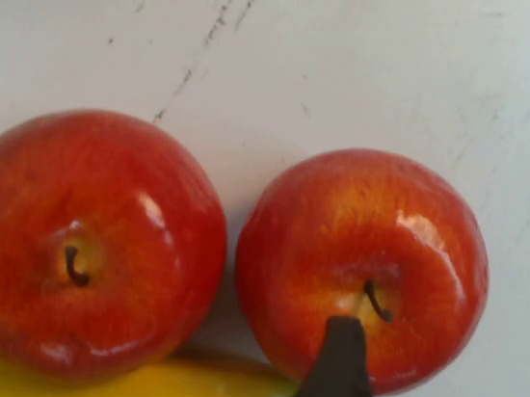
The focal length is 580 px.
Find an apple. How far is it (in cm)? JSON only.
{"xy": [360, 233], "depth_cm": 16.1}
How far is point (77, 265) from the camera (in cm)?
15.4
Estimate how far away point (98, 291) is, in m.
0.155
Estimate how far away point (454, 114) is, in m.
0.220
